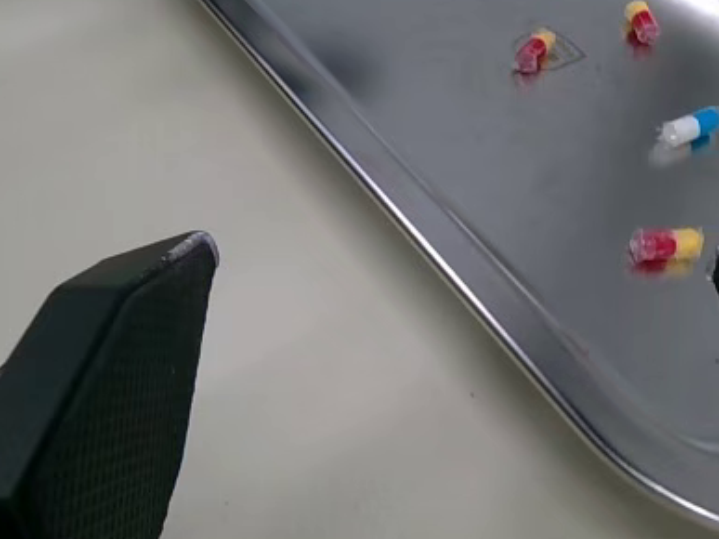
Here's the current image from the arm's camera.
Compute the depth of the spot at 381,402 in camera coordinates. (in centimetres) 15.9 cm.
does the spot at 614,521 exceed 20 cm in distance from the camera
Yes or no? No.
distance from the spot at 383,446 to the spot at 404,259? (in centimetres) 4.9 cm.
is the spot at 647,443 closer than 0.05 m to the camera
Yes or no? No.
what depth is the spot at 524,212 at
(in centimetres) 19.3 cm.
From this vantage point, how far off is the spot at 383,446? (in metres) 0.153 m.
